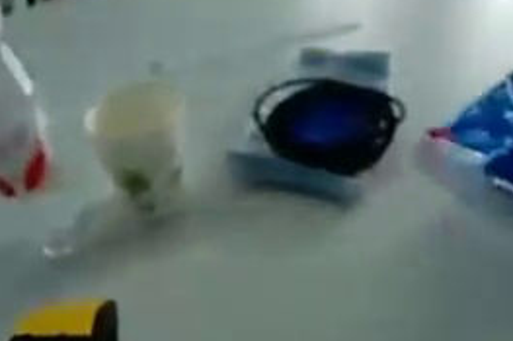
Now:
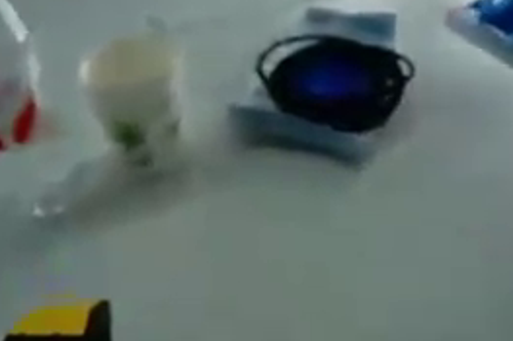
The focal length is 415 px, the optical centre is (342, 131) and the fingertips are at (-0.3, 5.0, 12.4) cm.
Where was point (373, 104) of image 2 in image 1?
[365, 147]
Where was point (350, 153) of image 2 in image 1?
[344, 195]
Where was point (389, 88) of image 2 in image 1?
[381, 130]
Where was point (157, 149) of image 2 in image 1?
[161, 195]
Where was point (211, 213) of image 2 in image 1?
[213, 252]
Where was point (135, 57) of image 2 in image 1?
[140, 110]
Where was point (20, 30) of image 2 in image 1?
[27, 83]
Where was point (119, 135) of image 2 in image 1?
[125, 182]
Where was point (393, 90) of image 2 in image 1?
[384, 133]
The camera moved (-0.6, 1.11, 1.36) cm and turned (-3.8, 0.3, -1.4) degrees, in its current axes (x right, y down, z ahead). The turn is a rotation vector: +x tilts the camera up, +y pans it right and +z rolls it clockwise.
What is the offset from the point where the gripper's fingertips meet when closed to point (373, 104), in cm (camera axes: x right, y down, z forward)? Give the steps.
In image 1: (365, 147)
Lens distortion: small
With the camera's turn undone = (365, 147) rotated by (3.8, -0.3, 1.4) degrees = (363, 120)
Parallax in y = 120 - 104 = 16 px
Pixels from centre = 120 - 131 = -11 px
Depth = (focal length * move down - pixels from centre * move ahead) / parallax = (415 * 1.11 - (-11) * 1.36) / 16 = (460.65 - (-14.96)) / 16 = 475.61 / 16 = 29.7 cm
Right of the camera = (x - centre x) * depth / focal length = (373 - 342) * 29.7 / 415 = 2.2 cm
Down from the camera = (y - centre y) * depth / focal length = (104 - 131) * 29.7 / 415 = -1.9 cm
Offset = (right, down, depth) - fingertips = (2.2, -1.9, 29.7) - (-0.3, 5.0, 12.4) = (2.5, -6.9, 17.3) cm
Between the fingers? no
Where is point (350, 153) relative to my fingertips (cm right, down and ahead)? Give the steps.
In image 1: (344, 195)
Lens distortion: small
With the camera's turn undone = (344, 195) rotated by (3.8, -0.3, 1.4) degrees = (341, 167)
Parallax in y = 167 - 153 = 14 px
Pixels from centre = 167 - 131 = 36 px
Depth = (focal length * move down - pixels from centre * move ahead) / parallax = (415 * 1.11 - 36 * 1.36) / 14 = (460.65 - 48.96) / 14 = 411.69 / 14 = 29.4 cm
Right of the camera = (x - centre x) * depth / focal length = (350 - 342) * 29.4 / 415 = 0.6 cm
Down from the camera = (y - centre y) * depth / focal length = (153 - 131) * 29.4 / 415 = 1.6 cm
Offset = (right, down, depth) - fingertips = (0.6, 1.6, 29.4) - (-0.3, 5.0, 12.4) = (0.9, -3.4, 17.0) cm
Between the fingers? no
